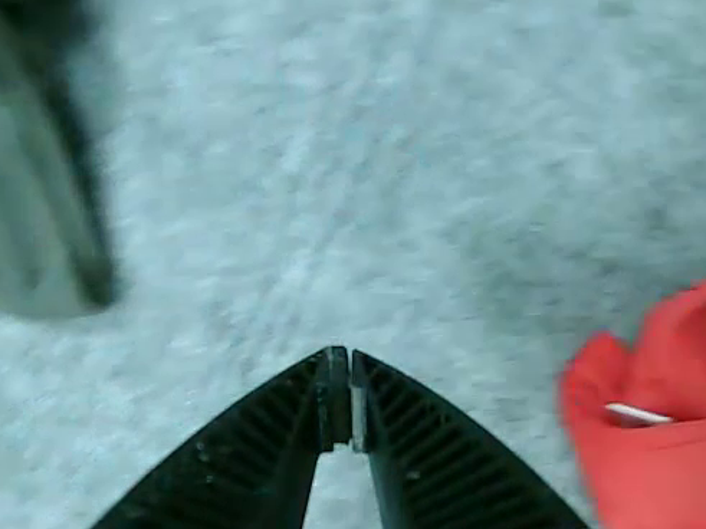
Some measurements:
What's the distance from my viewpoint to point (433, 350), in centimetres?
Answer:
The estimated depth of point (433, 350) from the camera is 18.5 cm.
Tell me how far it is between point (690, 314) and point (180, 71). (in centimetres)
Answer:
From point (690, 314) to point (180, 71) it is 15.3 cm.
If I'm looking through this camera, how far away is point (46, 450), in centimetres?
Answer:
Point (46, 450) sits 20.0 cm from the camera.
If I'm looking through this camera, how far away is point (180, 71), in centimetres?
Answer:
Judging by eye, point (180, 71) is 17.9 cm from the camera.
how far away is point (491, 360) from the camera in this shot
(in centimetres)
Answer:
The scene depth at point (491, 360) is 18.5 cm.
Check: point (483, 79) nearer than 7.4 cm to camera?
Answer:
No.
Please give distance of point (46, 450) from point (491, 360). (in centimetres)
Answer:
The 3D distance between point (46, 450) and point (491, 360) comes to 13.5 cm.
